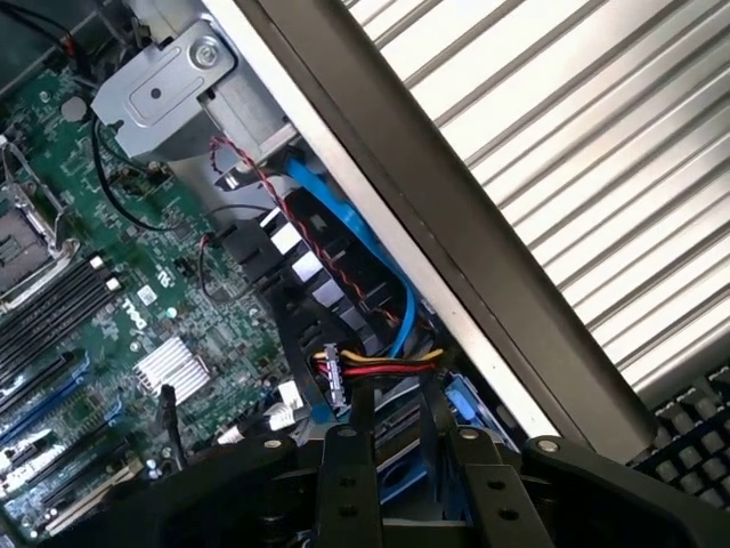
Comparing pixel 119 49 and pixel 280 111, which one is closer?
pixel 280 111

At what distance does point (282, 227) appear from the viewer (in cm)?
26.6

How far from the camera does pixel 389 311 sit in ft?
0.85

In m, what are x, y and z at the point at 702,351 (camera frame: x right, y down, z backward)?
(0.267, 0.057, -0.352)

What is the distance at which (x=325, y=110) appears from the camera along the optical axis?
18.8 cm

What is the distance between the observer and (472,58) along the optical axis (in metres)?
0.35

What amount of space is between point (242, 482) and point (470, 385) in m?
0.14

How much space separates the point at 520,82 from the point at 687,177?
152 mm

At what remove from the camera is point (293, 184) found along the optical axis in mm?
261

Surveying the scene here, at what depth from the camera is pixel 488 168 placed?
0.36 meters

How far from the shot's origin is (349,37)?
0.19m

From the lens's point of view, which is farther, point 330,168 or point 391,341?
point 391,341

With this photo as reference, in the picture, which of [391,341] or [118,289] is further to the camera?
[118,289]

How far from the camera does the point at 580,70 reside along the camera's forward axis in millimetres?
351

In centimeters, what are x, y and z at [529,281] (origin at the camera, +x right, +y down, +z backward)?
(6.9, 0.1, -18.8)

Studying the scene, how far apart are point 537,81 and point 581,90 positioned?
1.37 inches

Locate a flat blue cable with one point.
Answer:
(368, 242)

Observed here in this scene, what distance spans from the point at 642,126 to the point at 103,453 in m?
0.50
